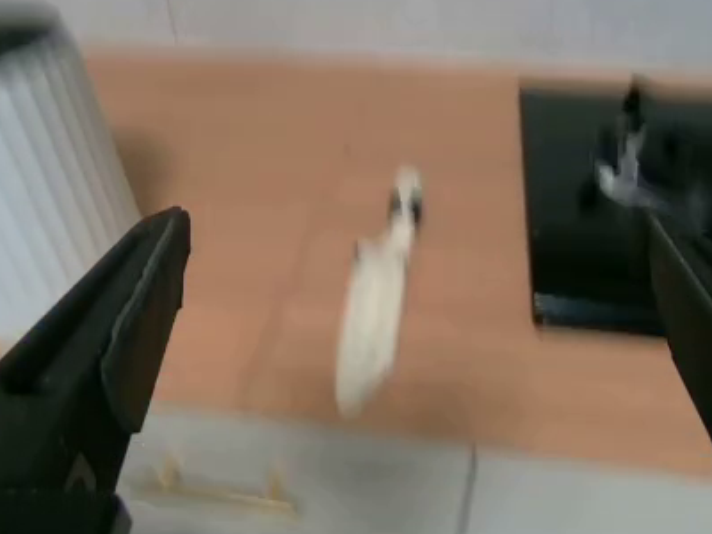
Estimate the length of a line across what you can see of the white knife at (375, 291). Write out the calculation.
Actual span ≈ 4.2 cm
Edge pixels: (348, 286), (403, 296)
Apparent span = √((403 − 348)² + (296 − 286)²) = 56 px
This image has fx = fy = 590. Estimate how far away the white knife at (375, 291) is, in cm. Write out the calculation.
Depth = focal length × actual span / apparent span = 590 × 4.2 / 56 = 44.2 cm
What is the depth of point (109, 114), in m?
0.68
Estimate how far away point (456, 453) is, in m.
0.36
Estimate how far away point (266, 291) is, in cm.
45.7
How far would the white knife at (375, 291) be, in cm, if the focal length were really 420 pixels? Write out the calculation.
Depth = focal length × actual span / apparent span = 420 × 4.2 / 56 = 31.5 cm
